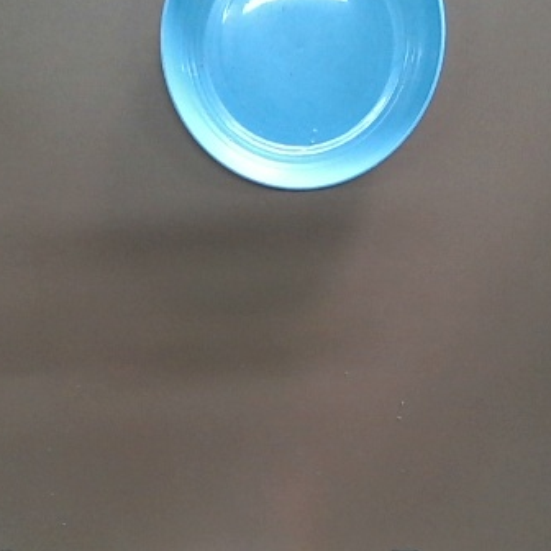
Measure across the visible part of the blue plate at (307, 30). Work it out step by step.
Actual size ~ 19.6 cm
Opposite edges: (163, 57), (443, 57)
Size in the image = 443 - 163 = 280 px
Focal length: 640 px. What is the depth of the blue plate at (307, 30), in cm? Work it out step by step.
Distance = focal length * actual size / size in the image = 640 * 19.6 / 280 = 44.8 cm
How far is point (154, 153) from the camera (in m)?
0.488
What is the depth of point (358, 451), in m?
0.593
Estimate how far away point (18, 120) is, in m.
0.477
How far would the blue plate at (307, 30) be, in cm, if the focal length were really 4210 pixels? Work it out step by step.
Distance = focal length * actual size / size in the image = 4210 * 19.6 / 280 = 294.7 cm
